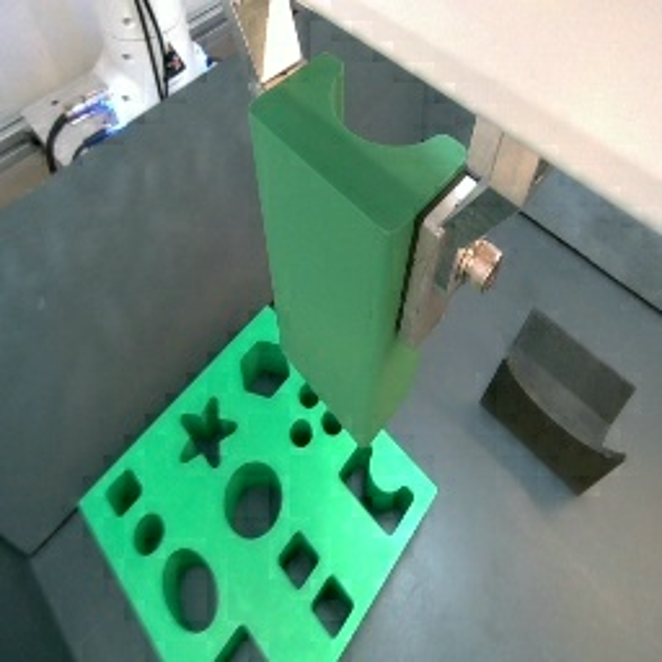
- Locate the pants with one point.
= not in the image
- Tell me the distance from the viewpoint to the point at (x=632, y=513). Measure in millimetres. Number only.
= 404
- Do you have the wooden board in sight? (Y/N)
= N
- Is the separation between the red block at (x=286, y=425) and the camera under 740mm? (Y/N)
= not in frame
